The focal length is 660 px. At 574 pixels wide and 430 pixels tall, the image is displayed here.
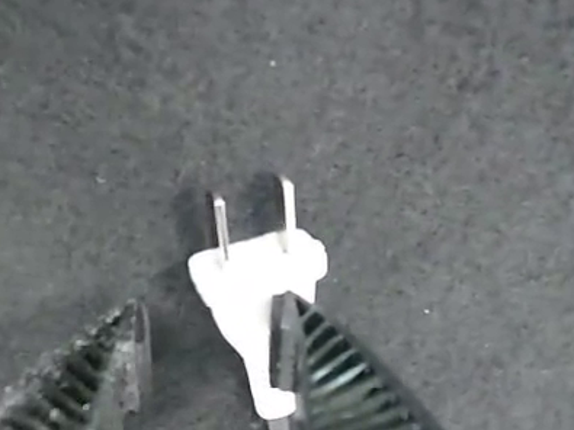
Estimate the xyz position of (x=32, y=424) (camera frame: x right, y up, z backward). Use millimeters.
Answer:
(-36, -30, -89)

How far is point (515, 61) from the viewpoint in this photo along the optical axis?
0.122 metres

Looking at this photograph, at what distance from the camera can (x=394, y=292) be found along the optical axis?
13.7 centimetres

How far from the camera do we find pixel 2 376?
0.126 m

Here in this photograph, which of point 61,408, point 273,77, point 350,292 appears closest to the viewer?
point 61,408

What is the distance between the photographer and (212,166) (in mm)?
118

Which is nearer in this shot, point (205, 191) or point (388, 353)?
point (205, 191)

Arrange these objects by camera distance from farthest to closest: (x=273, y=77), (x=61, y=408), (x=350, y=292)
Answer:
1. (x=350, y=292)
2. (x=273, y=77)
3. (x=61, y=408)

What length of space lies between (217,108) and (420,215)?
0.045 m

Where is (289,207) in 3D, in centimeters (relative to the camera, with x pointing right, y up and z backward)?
(0.1, 0.1, -12.3)

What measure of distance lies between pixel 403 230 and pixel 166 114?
5.1cm

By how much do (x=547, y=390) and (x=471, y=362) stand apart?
0.021m

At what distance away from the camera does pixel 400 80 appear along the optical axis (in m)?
0.119

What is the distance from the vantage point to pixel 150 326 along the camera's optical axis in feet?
0.421

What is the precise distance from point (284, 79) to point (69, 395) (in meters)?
0.063

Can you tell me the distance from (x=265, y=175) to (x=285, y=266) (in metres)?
0.018

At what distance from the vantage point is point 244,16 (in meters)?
0.109

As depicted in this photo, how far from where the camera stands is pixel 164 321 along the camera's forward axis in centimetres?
12.9

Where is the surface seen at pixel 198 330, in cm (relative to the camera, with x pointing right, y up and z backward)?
(-1.8, -2.3, -13.1)

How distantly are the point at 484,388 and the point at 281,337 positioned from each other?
0.061 meters

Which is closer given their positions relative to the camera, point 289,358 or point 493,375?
point 289,358

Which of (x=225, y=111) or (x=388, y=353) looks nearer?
(x=225, y=111)

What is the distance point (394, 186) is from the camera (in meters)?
0.127
